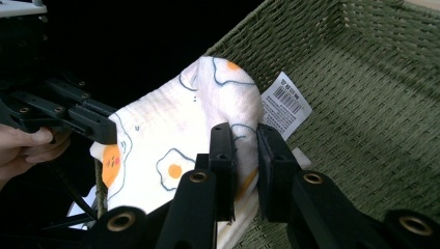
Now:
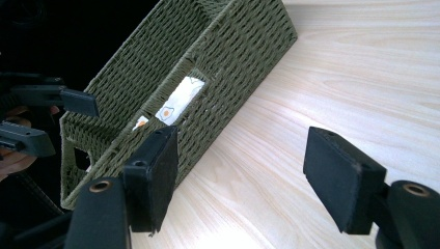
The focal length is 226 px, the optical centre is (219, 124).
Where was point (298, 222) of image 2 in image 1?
out of view
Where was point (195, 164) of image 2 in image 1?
out of view
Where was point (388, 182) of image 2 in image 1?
out of view
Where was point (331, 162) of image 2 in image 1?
on the gripper
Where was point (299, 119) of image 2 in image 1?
out of view
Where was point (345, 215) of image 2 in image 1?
on the gripper
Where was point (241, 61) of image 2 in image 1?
out of view
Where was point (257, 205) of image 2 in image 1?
out of view
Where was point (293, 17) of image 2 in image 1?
out of view
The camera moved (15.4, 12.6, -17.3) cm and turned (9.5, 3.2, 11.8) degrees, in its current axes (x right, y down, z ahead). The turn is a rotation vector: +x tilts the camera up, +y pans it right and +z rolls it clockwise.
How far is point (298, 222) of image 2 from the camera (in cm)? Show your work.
Same point in image 1: out of view, so can't triangulate
Depth by eye ~ 22.2 cm
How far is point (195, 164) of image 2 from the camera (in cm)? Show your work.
Same point in image 1: out of view, so can't triangulate
Depth by eye ~ 34.2 cm
